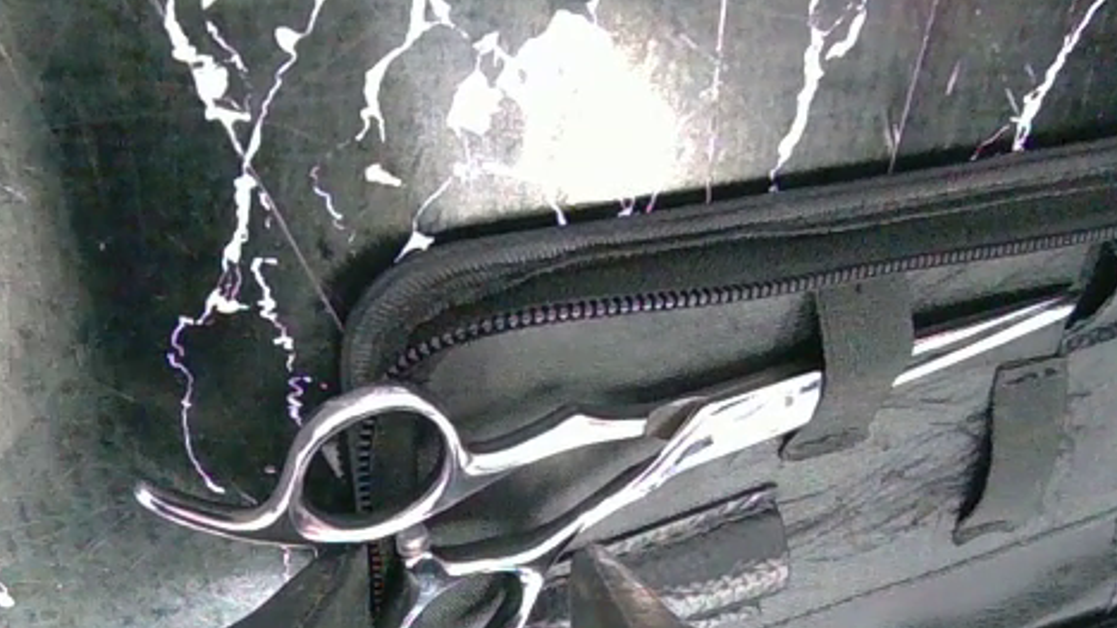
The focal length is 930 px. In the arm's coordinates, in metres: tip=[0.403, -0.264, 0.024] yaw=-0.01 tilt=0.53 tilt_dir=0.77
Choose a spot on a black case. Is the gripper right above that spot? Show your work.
Black case: pixel (1029, 493)
Spot straight below the gripper: (471, 563)
Gap right in the image ≈ 0.130 m
Gap up in the image ≈ -0.015 m (measured parallel to the ground, though from here the point appears above the landing spot)
Image right, in the arm's axes = (cos(yaw), sin(yaw)) = (cos(-0.01), sin(-0.01)) = (1.000, -0.010)
Image up, in the arm's axes = (-sin(yaw), cos(yaw)) = (0.010, 1.000)
Move = gap right * image right + gap up * image up = 0.130 * (1.000, -0.010) + (-0.015) * (0.010, 1.000) = (0.130, -0.016) m
Goal = tip + move = (0.403, -0.264) + (0.130, -0.016) = (0.533, -0.280) m
Length of the move = sqrt(0.130^2 + (-0.016)^2) = 0.131 m
Lined up (within 0.02 m)? 0.131 >= 0.02, so no
